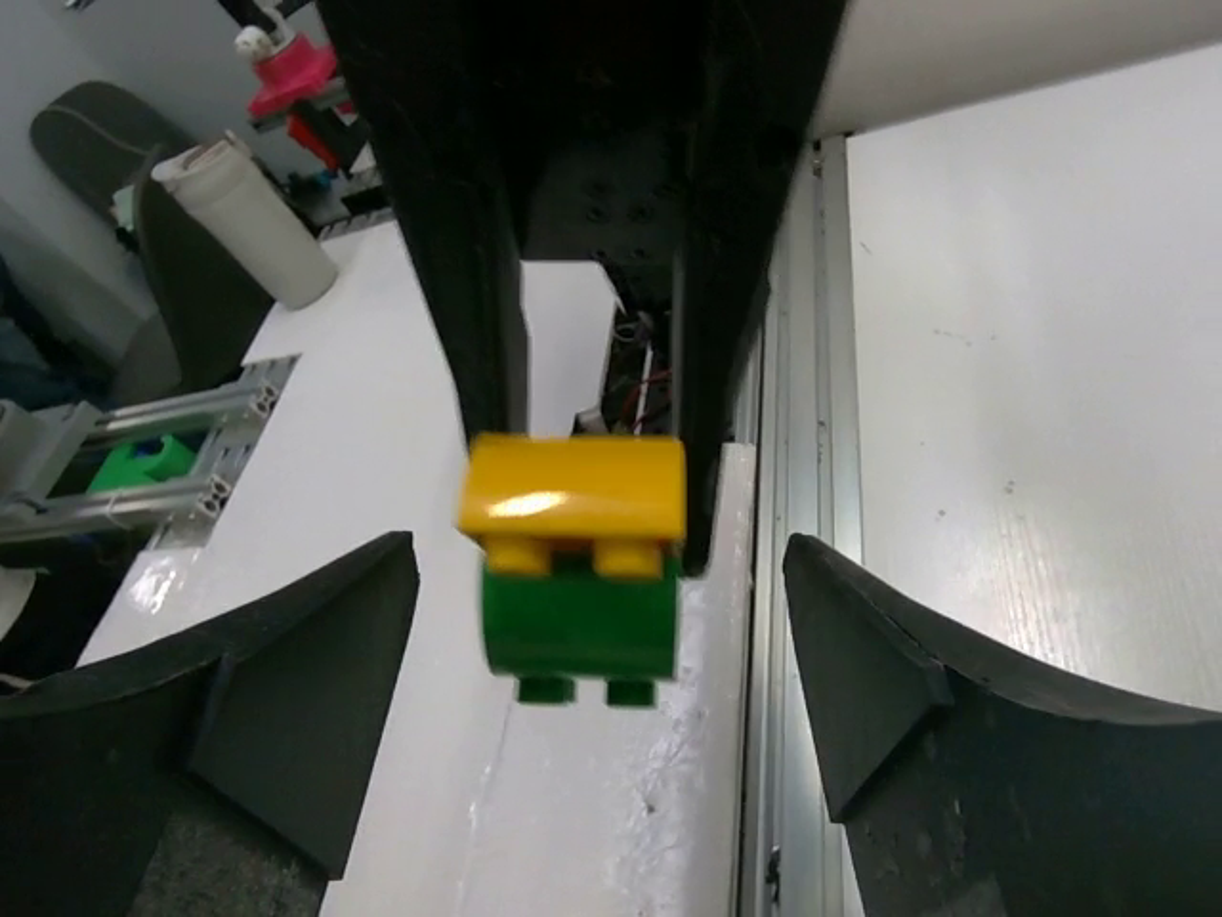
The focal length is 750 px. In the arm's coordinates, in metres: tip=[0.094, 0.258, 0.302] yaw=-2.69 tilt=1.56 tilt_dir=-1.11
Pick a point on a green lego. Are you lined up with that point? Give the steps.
Green lego: at (566, 625)
Going straight down, the gripper lands at: (598, 549)
Offset right in the image: about 0.001 m
Offset up in the image: about -0.025 m
Image right, in the arm's axes = (cos(yaw), sin(yaw)) = (cos(-2.69), sin(-2.69)) = (-0.900, -0.436)
Image up, in the arm's axes = (-sin(yaw), cos(yaw)) = (0.436, -0.900)
Move = offset right * image right + offset up * image up = 0.001 * (-0.900, -0.436) + (-0.025) * (0.436, -0.900) = (-0.012, 0.022) m
New position = tip + move = (0.094, 0.258) + (-0.012, 0.022) = (0.082, 0.280) m
Distance to move = sqrt((-0.012)^2 + 0.022^2) = 0.025 m
Lined up (within 0.02 m)? 0.025 >= 0.02, so no
